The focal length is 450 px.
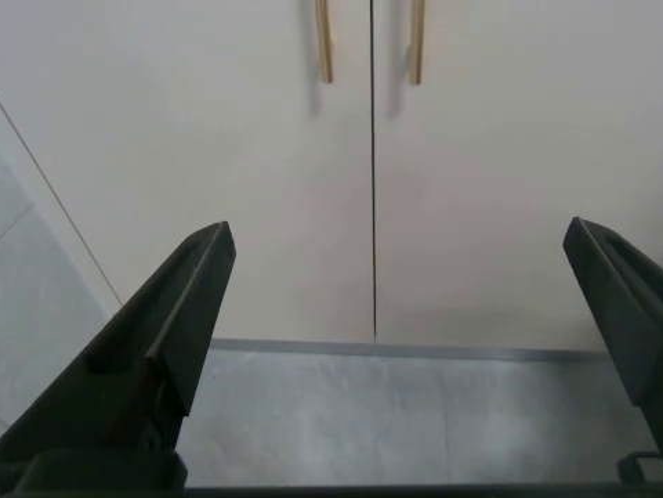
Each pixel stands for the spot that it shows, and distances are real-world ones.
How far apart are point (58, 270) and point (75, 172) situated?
173mm

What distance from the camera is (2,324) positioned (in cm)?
58.2

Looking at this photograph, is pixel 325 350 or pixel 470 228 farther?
pixel 325 350

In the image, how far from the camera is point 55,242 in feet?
2.176

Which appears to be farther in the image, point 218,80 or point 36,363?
point 36,363

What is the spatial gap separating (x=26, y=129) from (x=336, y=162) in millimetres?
355

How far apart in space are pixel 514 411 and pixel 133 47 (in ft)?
2.585

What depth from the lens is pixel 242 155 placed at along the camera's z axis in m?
0.535

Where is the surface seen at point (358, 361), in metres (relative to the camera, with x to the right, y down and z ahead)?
(0.054, 0.222, 0.885)

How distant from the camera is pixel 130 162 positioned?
1.833 ft

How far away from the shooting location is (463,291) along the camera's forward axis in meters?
0.661

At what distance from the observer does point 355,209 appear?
0.573m

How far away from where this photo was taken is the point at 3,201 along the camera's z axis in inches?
22.78

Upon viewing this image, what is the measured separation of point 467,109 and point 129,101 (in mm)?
362

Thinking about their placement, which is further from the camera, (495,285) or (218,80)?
(495,285)

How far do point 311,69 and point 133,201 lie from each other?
29.9cm

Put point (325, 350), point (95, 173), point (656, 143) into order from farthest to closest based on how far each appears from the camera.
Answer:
point (325, 350), point (95, 173), point (656, 143)

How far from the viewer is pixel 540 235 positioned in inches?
22.41

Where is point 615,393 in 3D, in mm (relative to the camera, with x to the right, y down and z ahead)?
(527, 268, 786)

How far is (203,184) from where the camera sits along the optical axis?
1.871 feet

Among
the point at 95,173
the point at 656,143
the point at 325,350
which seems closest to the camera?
the point at 656,143

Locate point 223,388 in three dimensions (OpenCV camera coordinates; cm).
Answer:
(-20.3, 26.3, 86.7)

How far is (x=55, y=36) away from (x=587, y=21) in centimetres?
50.7
